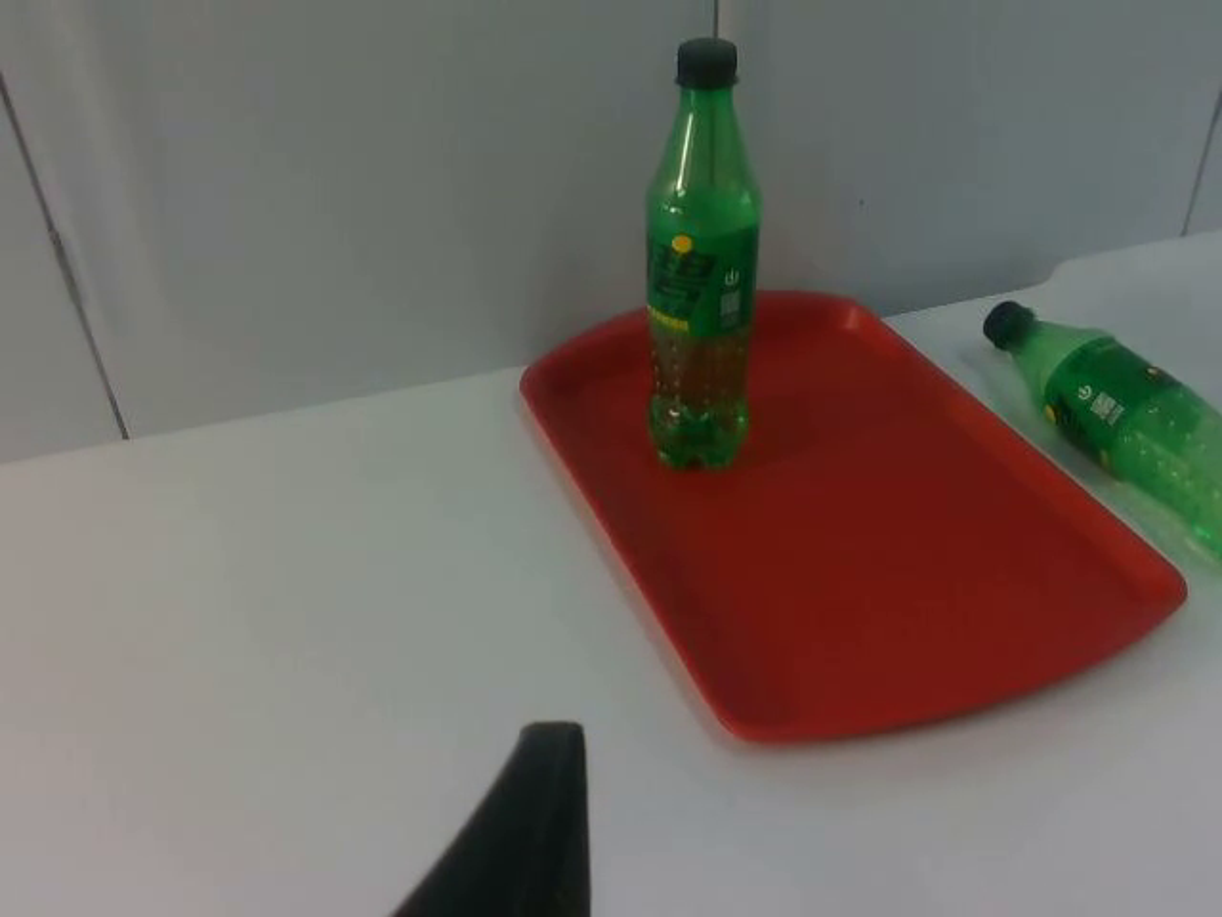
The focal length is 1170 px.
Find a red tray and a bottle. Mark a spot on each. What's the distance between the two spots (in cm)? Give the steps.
Red tray: pixel (892, 568), depth ≈ 61.3 cm
Bottle: pixel (701, 199), depth ≈ 57.9 cm
Difference in the image plane ≈ 21.1 cm
Depth difference = 61.3 - 57.9 = 3.4 cm
Total distance = sqrt(difference in the image plane^2 + depth difference^2) = sqrt(21.1^2 + 3.4^2) = 21.4 cm
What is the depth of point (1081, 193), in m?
0.847
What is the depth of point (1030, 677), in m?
0.538
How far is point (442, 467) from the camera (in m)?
0.696
